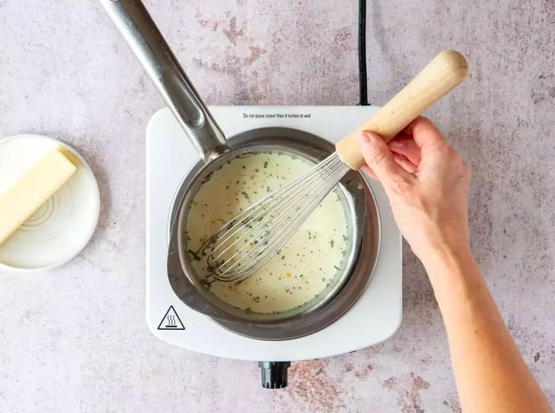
Q1. Between the wooden whisk handle at (408, 104) and the wire whisk at (320, 178), which is at greater depth?
A1. The wire whisk.

Q2. What's the span of the wire whisk at (320, 178) along its longest direction, in centimetres?
A2. Around 29.3 cm.

Q3. Along the viewing direction, how far away is the white electric hot plate at (213, 334), in centimetres?
A3. Around 80.9 cm.

Q4. Can u tell how long the wooden whisk handle at (408, 104) is
[centimetres]
A4. Around 11.8 cm.

